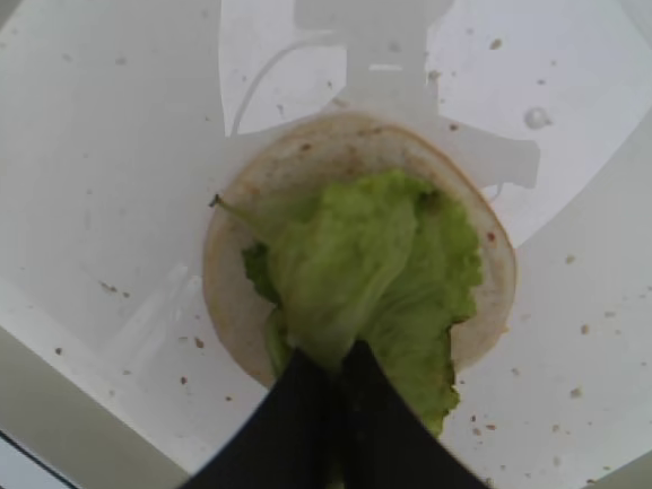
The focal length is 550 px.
[request] What's the distance from my viewpoint to the ruffled light-green lettuce leaf at (359, 264)? Tell me briefly.
[reply] 4.5 in, roughly.
[request] Work out how far point (233, 211) is from the camera's viewpoint. Tell me briefly.
[reply] About 6.1 in from the camera.
[request] Is point (631, 262) farther from the camera than point (69, 380), or is it the other way around? Answer in a sentence.
[reply] Point (69, 380) is the more distant one.
[request] nearer the camera? point (494, 395) or point (484, 16)
Tell me briefly.
[reply] Closer: point (484, 16)
